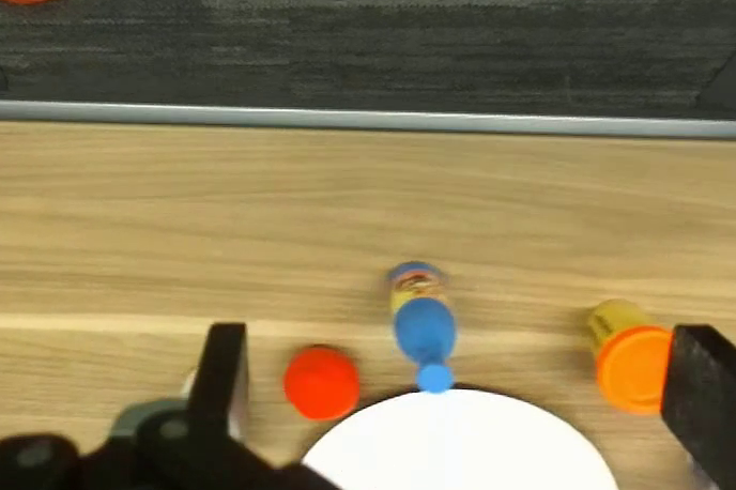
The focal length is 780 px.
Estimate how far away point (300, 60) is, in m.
1.368
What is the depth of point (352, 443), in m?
0.491
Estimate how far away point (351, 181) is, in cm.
45.1
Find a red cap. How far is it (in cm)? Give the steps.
Pixel: (320, 373)
Edge pixels: (284, 383), (358, 383)
Span in pixels = 358 - 284 = 74 px
True span ≈ 4.4 cm
Distance from the camera = focal length × true span / span in pixels = 780 × 4.4 / 74 = 46.4 cm
